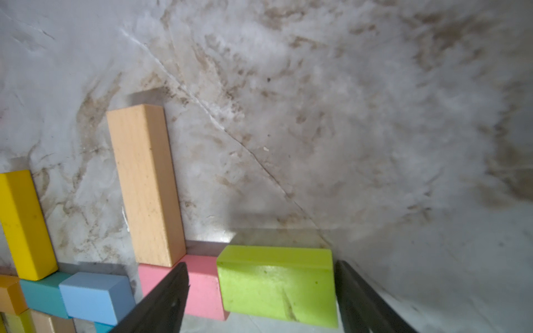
For the pink block at <201, 287> versus the short green block at <276, 285>, the item nearer the tool tip is the short green block.
In the tool frame, the up-or-down offset from the tool line to the plain wood bar at <144, 185> is 3.0 centimeters up.
In the gripper's forward direction, the gap from the tips to the plain wood bar at <144, 185> measures 2.9 centimeters.
The horizontal offset in the image from the tool tip to the plain wood bar at <144, 185> is 6.9 centimeters to the left.
